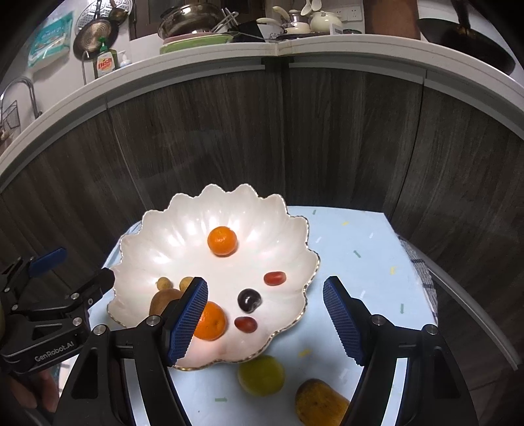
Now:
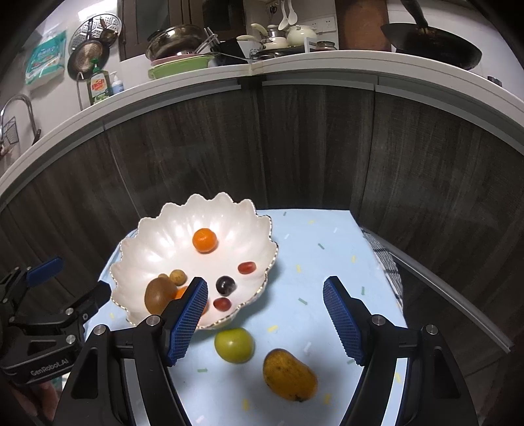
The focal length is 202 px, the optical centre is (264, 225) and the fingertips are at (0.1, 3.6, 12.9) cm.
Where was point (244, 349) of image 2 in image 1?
[273, 380]
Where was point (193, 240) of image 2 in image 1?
[208, 240]
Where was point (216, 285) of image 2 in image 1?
[238, 300]
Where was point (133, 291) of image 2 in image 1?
[135, 299]
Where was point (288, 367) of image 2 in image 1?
[326, 402]
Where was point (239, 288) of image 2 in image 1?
[266, 304]
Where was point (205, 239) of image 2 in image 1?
[224, 240]
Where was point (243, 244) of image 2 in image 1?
[270, 248]
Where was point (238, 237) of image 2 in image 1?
[263, 239]
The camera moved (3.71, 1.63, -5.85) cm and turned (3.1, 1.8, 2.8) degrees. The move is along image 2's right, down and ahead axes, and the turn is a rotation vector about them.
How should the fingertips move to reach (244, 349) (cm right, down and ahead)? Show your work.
In image 1: (273, 380)
Lens distortion: too large to triangulate
Estimated depth ≈ 19.9 cm
Right of the camera ≈ -2.3 cm
Down from the camera ≈ 14.1 cm
From the fingertips = (right, down, depth) - fingertips = (-2.3, 14.1, 19.9) - (0.1, 3.6, 12.9) = (-2.4, 10.5, 7.0) cm
Is that point where the fingertips would close? no
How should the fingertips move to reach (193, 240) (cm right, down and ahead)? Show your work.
In image 1: (208, 240)
Lens distortion: small
With the camera's turn undone = (208, 240) rotated by (-3.1, -1.8, -2.8) degrees = (202, 254)
Shift in y = 254 - 240 = 14 px
Pixels from centre = 254 - 225 = 29 px
Depth = (focal length * move down - pixels from centre * move ahead) / shift = (202 * 1.63 - 29 * (-5.85)) / 14 = (329.26 - (-169.65)) / 14 = 498.91 / 14 = 35.6 cm
Right of the camera ≈ -13.2 cm
Down from the camera ≈ 2.7 cm
From the fingertips = (right, down, depth) - fingertips = (-13.2, 2.7, 35.6) - (0.1, 3.6, 12.9) = (-13.3, -0.9, 22.7) cm
Is that point where the fingertips would close? no
